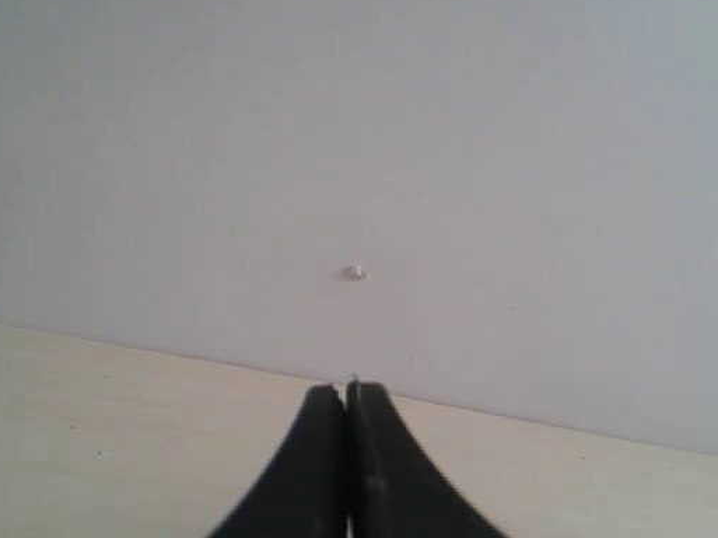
distance from camera to the spot at (11,457) (meters) = 0.469
the spot at (591,444) to the spot at (385,76) dist (meters) = 0.434
direct distance the spot at (11,457)–the spot at (591,314) (meters) = 0.519
measured depth of the spot at (398,2) (meters) = 0.558
shallower of the spot at (77,126) and the spot at (591,314) = spot at (77,126)
